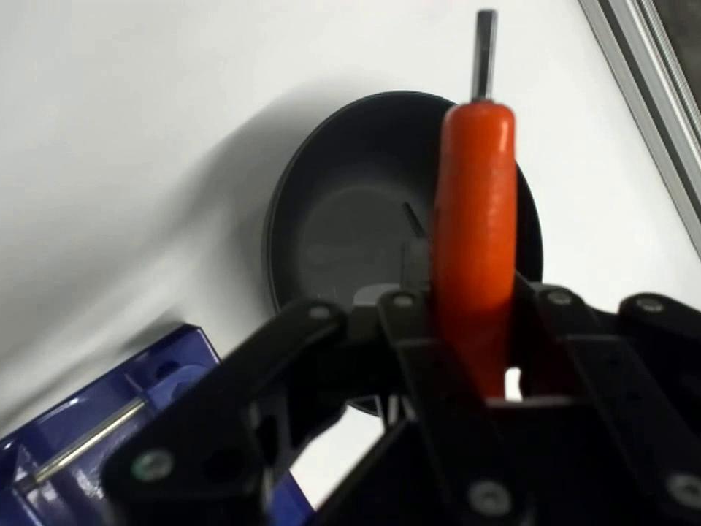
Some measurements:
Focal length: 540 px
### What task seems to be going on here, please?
A gripper seems to be moving a handheld tool over a bowl, perhaps to put it in or having just taken it out.

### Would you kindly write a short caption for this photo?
A black gripper holds a tool with an orange-red handle above a dark bowl on a white surface.

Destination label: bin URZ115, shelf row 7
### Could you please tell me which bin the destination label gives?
The label gives bin URZ115.

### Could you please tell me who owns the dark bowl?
Sorry, the photo can't show that.

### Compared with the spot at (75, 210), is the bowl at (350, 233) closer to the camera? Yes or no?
No

